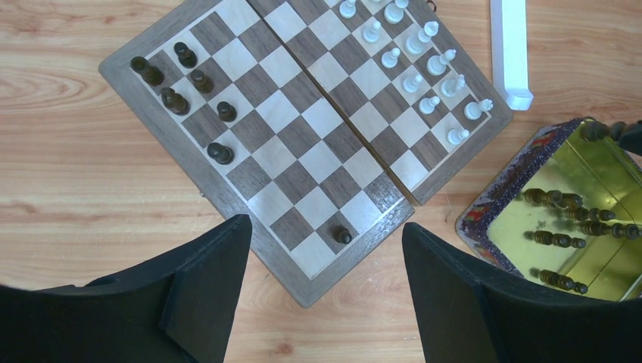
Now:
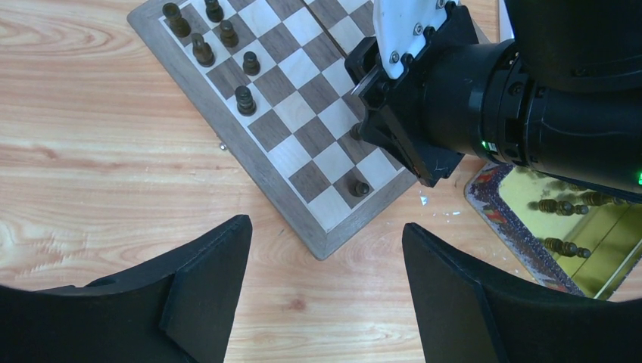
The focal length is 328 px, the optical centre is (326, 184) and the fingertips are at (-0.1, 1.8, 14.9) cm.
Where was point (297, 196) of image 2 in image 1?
[279, 244]
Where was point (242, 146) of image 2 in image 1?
[221, 195]
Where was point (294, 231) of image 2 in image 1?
[277, 278]
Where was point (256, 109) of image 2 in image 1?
[234, 157]
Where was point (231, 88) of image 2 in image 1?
[207, 136]
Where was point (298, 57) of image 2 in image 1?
[276, 100]
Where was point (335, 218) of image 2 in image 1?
[318, 265]
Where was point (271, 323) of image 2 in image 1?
out of view
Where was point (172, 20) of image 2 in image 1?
[142, 73]
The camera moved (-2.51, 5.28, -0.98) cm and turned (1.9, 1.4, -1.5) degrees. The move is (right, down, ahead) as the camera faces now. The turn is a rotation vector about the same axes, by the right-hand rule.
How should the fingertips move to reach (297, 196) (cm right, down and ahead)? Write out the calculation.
Same point in image 1: (279, 244)
Lens distortion: small
Without the rotation = (279, 244) rotated by (-1.9, -1.4, 1.5) degrees = (269, 254)
Parallax in y = 254 - 196 = 58 px
Pixels from centre = 254 - 184 = 70 px
Depth = (focal length · move down - pixels from centre · move ahead) / parallax = (328 · 5.28 - 70 · (-0.98)) / 58 = (1731.84 - (-68.6)) / 58 = 1800.44 / 58 = 31.0 cm
Right of the camera = (x - centre x) · depth / focal length = (297 - 326) · 31.0 / 328 = -2.7 cm
Down from the camera = (y - centre y) · depth / focal length = (196 - 184) · 31.0 / 328 = 1.1 cm
From the fingertips = (right, down, depth) - fingertips = (-2.7, 1.1, 31.0) - (-0.1, 1.8, 14.9) = (-2.6, -0.7, 16.1) cm
Between the fingers? no
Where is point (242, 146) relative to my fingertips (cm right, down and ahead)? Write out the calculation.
Same point in image 1: (221, 195)
Lens distortion: small
Without the rotation = (221, 195) rotated by (-1.9, -1.4, 1.5) degrees = (212, 203)
Parallax in y = 203 - 146 = 57 px
Pixels from centre = 203 - 184 = 19 px
Depth = (focal length · move down - pixels from centre · move ahead) / parallax = (328 · 5.28 - 19 · (-0.98)) / 57 = (1731.84 - (-18.62)) / 57 = 1750.46 / 57 = 30.7 cm
Right of the camera = (x - centre x) · depth / focal length = (242 - 326) · 30.7 / 328 = -7.9 cm
Down from the camera = (y - centre y) · depth / focal length = (146 - 184) · 30.7 / 328 = -3.6 cm
From the fingertips = (right, down, depth) - fingertips = (-7.9, -3.6, 30.7) - (-0.1, 1.8, 14.9) = (-7.8, -5.4, 15.8) cm
Between the fingers? no
